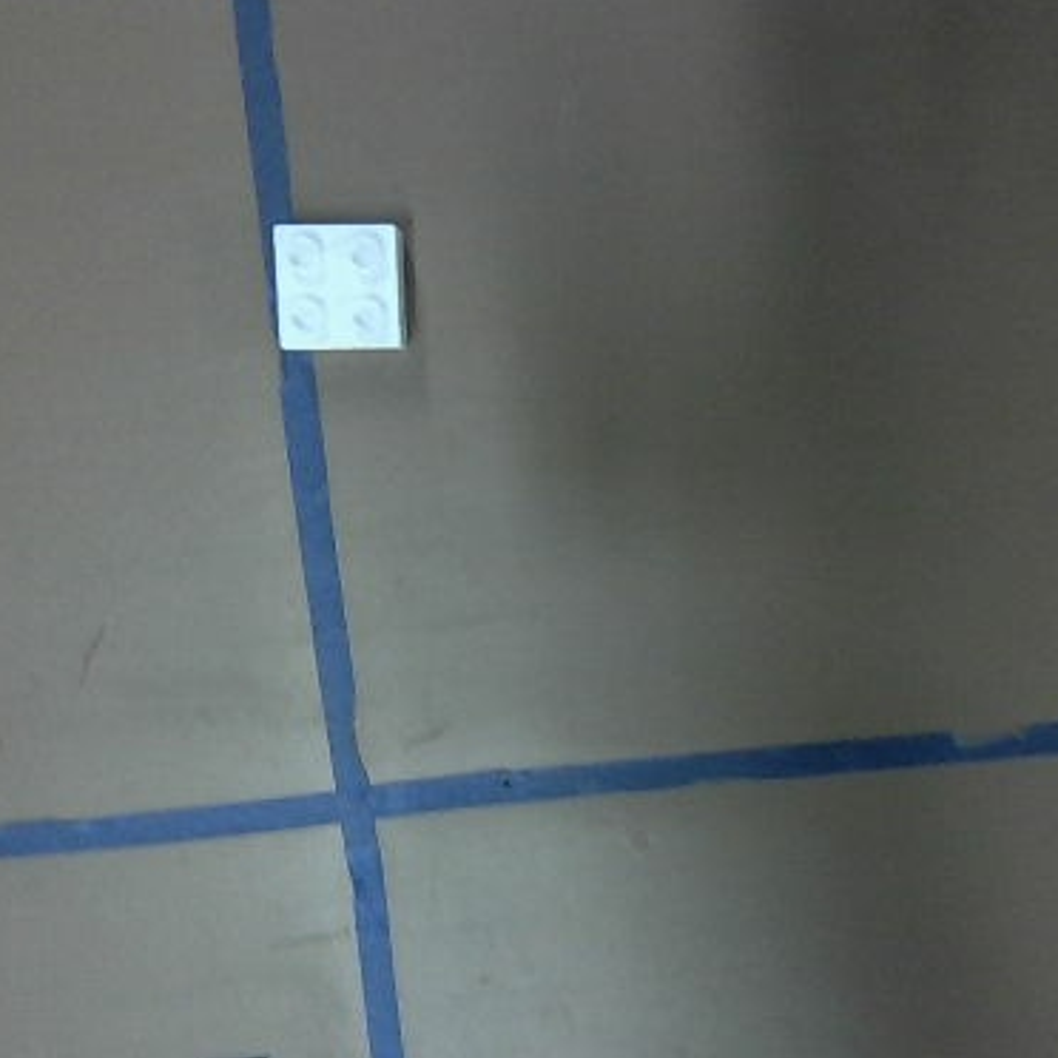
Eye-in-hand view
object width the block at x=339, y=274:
3 cm
